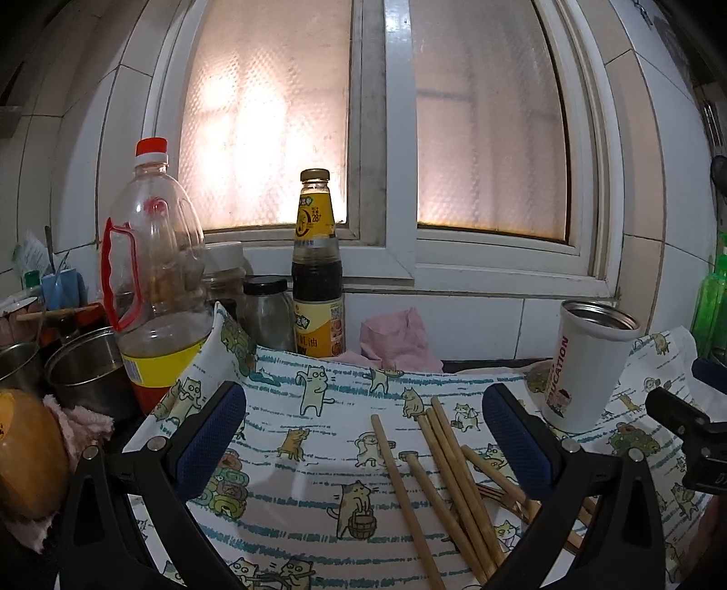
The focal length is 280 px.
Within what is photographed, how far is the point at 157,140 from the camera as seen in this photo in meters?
0.154

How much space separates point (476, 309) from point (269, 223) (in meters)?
0.310

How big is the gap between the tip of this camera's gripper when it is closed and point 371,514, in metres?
0.105

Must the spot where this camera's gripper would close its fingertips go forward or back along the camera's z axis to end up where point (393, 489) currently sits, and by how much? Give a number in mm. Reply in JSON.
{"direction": "forward", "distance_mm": 35}

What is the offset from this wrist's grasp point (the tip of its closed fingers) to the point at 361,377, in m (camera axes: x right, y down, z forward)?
(0.000, 0.037, 0.136)

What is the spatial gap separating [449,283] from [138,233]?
1.121 ft

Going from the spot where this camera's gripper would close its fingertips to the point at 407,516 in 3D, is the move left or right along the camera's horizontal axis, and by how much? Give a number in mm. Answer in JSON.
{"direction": "right", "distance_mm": 30}

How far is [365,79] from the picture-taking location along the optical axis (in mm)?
278

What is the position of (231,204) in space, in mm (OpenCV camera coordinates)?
(-196, -149, 370)

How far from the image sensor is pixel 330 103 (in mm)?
311

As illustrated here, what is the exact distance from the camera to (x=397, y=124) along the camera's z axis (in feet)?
0.927

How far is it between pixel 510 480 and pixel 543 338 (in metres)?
0.249

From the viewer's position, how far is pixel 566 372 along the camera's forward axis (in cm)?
19.3

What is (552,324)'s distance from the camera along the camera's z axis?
0.332 m

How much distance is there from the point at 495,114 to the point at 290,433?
515mm

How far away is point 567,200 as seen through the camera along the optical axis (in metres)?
0.361

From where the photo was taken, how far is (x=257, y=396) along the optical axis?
0.241 m

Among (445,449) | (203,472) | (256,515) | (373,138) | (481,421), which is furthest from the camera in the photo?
(373,138)

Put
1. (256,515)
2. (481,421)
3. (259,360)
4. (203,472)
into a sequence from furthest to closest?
(259,360) > (481,421) > (256,515) > (203,472)

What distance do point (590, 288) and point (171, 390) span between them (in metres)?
0.528

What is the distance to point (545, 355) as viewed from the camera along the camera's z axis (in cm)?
34.4

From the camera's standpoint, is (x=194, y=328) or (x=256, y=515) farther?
(x=194, y=328)

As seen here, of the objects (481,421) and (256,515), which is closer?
(256,515)

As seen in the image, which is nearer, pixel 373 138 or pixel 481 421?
pixel 481 421

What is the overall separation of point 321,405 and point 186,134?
46.1 centimetres

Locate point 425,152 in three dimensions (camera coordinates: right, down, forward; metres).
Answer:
(0.096, -0.228, 0.371)

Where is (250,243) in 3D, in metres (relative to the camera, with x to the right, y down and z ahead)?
(-0.155, -0.082, 0.359)
